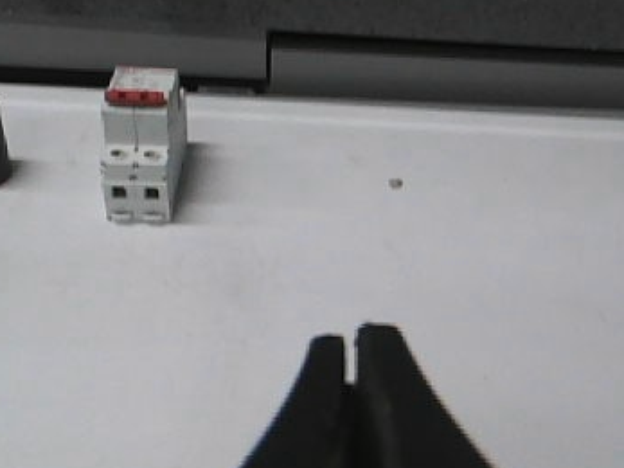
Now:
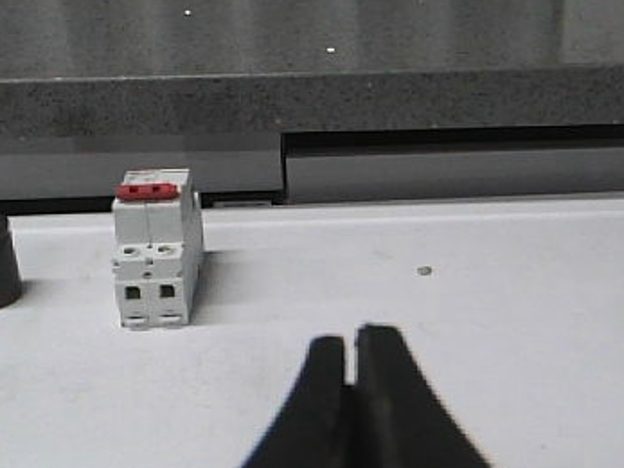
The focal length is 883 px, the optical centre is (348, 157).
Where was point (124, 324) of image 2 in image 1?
[110, 218]
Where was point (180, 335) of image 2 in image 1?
[163, 233]
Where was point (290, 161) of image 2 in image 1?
[275, 53]
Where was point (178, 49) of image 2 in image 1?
out of view
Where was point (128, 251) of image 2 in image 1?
[115, 152]
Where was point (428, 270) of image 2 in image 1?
[399, 183]
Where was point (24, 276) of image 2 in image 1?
[12, 155]
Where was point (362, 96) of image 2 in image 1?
[351, 2]
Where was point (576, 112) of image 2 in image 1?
[558, 34]
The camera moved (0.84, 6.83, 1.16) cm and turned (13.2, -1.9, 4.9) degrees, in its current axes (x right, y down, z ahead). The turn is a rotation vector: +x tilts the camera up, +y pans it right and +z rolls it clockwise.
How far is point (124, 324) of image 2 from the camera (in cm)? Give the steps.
In image 1: (110, 218)
Lens distortion: small
Corrected for the turn = (110, 218) rotated by (-13.2, 1.9, -4.9) degrees = (146, 448)
Parallax in y = 448 − 324 = 124 px
Pixels from centre = 448 − 157 = 291 px
Depth = (focal length × move down − pixels from centre × move ahead) / parallax = (883 × 6.83 − 291 × 1.16) / 124 = (6030.89 − 337.56) / 124 = 5693.33 / 124 = 45.9 cm
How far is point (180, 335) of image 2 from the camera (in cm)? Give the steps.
In image 1: (163, 233)
Lens distortion: small
Corrected for the turn = (163, 233) rotated by (-13.2, 1.9, -4.9) degrees = (201, 460)
Parallax in y = 460 − 335 = 125 px
Pixels from centre = 460 − 157 = 303 px
Depth = (focal length × move down − pixels from centre × move ahead) / parallax = (883 × 6.83 − 303 × 1.16) / 125 = (6030.89 − 351.48) / 125 = 5679.41 / 125 = 45.4 cm
